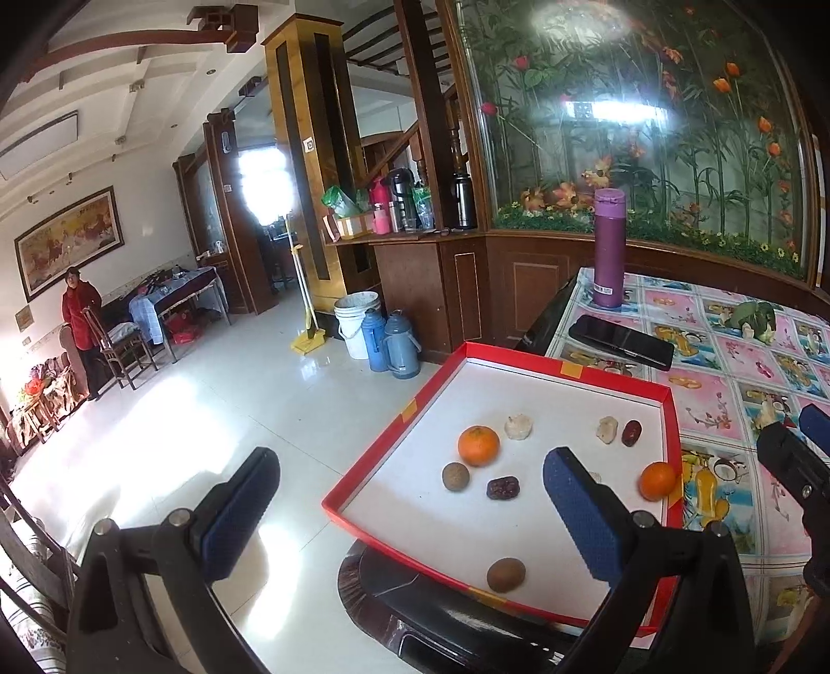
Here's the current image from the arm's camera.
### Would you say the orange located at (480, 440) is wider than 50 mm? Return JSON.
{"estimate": false}

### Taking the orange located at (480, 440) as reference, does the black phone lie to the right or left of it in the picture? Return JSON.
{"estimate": "right"}

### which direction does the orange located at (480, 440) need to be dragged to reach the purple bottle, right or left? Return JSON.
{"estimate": "right"}

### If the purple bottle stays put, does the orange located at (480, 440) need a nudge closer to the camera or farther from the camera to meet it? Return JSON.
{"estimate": "farther"}

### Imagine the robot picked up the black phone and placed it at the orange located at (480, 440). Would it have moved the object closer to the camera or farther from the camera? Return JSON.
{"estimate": "closer"}

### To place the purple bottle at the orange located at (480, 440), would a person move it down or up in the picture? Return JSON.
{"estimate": "down"}

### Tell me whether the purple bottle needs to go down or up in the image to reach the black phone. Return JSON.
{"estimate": "down"}

